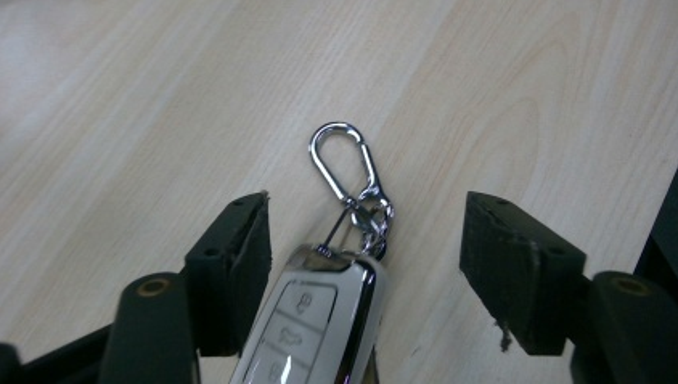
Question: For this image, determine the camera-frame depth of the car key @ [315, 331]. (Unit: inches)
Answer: 4.1 in

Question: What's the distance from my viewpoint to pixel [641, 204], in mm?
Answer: 136 mm

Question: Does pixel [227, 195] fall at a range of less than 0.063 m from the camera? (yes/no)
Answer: no

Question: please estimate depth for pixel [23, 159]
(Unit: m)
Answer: 0.135 m

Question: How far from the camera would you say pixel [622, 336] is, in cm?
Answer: 5.2 cm

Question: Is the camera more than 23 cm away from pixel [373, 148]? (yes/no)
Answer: no

